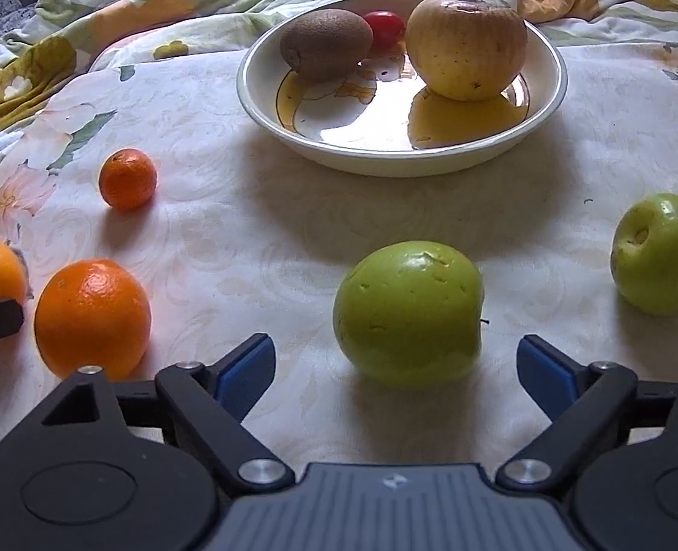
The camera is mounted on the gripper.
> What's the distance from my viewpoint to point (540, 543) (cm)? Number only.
4.3
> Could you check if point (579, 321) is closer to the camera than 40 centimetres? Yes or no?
yes
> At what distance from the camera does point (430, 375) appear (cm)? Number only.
14.6
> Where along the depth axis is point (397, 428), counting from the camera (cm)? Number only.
16.2
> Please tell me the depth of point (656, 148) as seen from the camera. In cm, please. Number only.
22.1
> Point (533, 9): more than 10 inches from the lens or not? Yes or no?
yes
